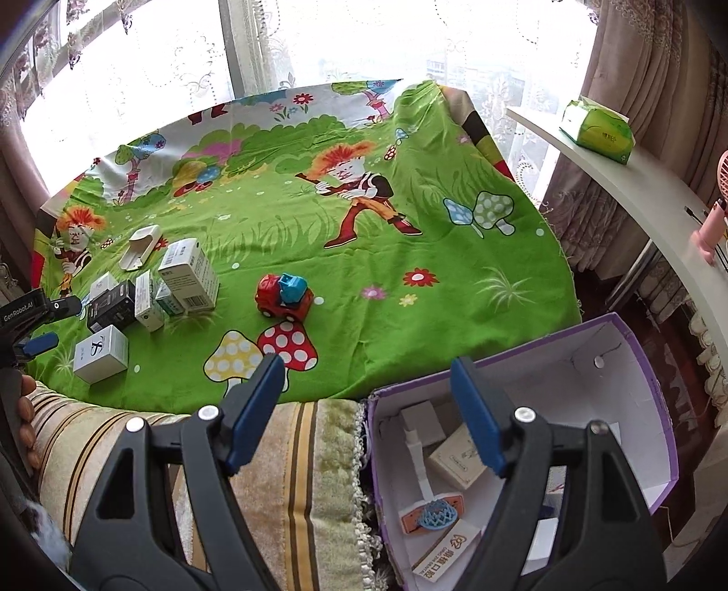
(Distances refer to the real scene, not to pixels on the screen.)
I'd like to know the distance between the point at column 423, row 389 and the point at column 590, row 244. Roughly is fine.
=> approx. 106 cm
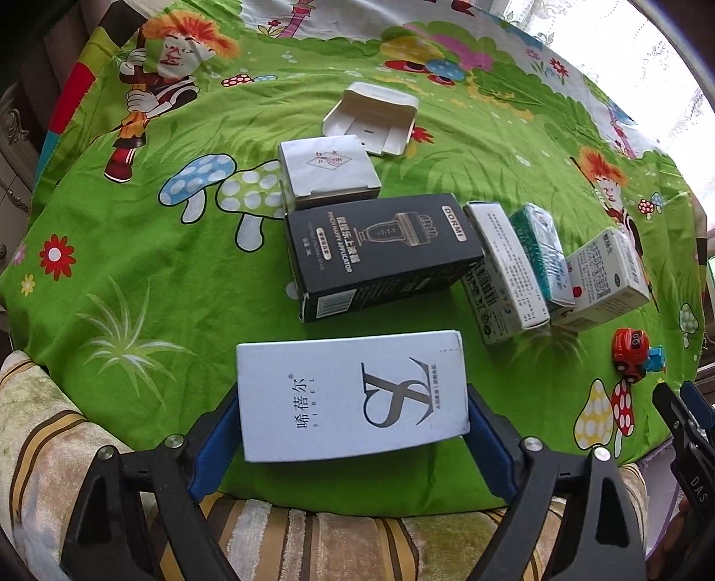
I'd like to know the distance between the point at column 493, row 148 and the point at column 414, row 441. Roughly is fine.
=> approx. 26 cm
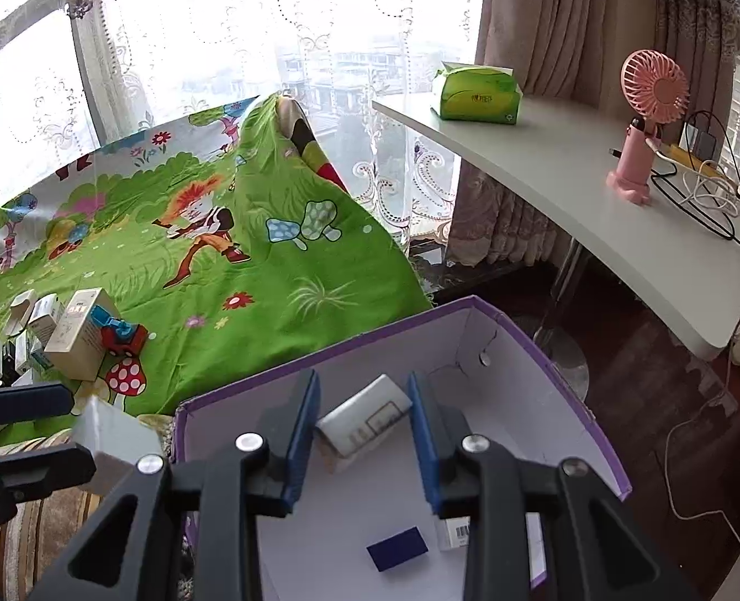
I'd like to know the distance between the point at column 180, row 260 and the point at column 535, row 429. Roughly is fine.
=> approx. 47 cm
